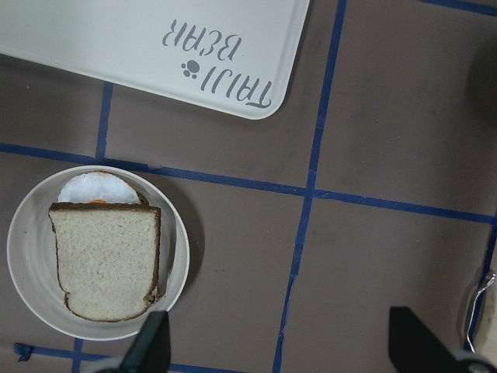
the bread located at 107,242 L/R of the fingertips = left
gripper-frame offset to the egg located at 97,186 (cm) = left: 18 / up: 3 / forward: 24
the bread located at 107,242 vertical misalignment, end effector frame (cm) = down: 3
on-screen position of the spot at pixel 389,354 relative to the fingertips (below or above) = below
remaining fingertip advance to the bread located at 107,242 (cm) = 22
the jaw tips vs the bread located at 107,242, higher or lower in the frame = lower
